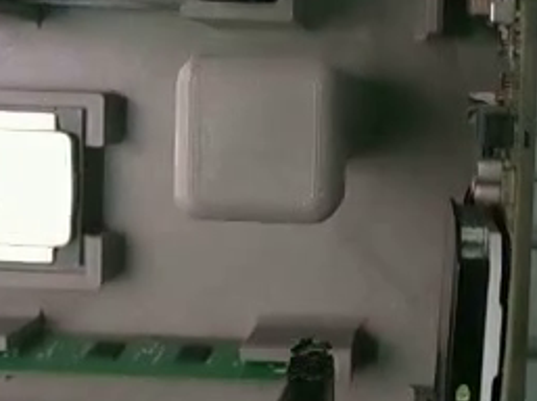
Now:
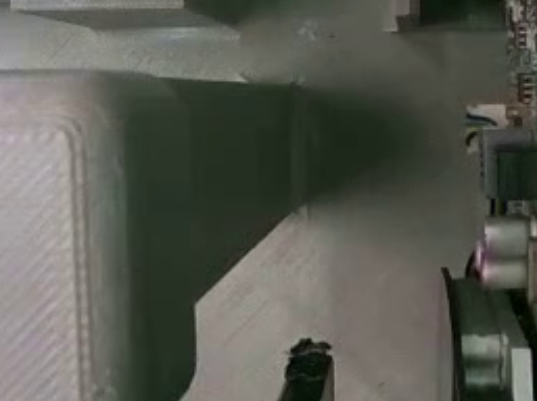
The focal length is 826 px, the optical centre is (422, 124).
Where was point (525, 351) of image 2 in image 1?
[497, 235]
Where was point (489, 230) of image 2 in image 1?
[480, 166]
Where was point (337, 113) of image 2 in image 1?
[380, 95]
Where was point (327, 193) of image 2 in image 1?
[370, 150]
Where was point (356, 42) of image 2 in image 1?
[395, 46]
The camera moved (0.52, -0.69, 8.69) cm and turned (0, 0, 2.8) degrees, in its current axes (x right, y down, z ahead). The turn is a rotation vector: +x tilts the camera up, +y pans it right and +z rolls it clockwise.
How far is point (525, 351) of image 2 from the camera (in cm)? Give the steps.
Same point in image 1: (497, 235)
Lens distortion: small
With the camera's turn undone = (497, 235) rotated by (0, 0, -2.8) degrees = (502, 231)
Parallax in y = 231 - 351 = -120 px
Pixels from centre = 231 - 124 = 107 px
Depth = (focal length × move down - pixels from centre × move ahead) / parallax = (826 × (-0.69) - 107 × 8.69) / (-120) = (-569.94 - 929.83) / (-120) = -1499.77 / (-120) = 12.5 cm
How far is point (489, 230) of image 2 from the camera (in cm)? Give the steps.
Same point in image 1: (480, 166)
Lens distortion: small
With the camera's turn undone = (480, 166) rotated by (0, 0, -2.8) degrees = (482, 163)
Parallax in y = 163 - 230 = -67 px
Pixels from centre = 163 - 124 = 39 px
Depth = (focal length × move down - pixels from centre × move ahead) / parallax = (826 × (-0.69) - 39 × 8.69) / (-67) = (-569.94 - 338.91) / (-67) = -908.85 / (-67) = 13.6 cm
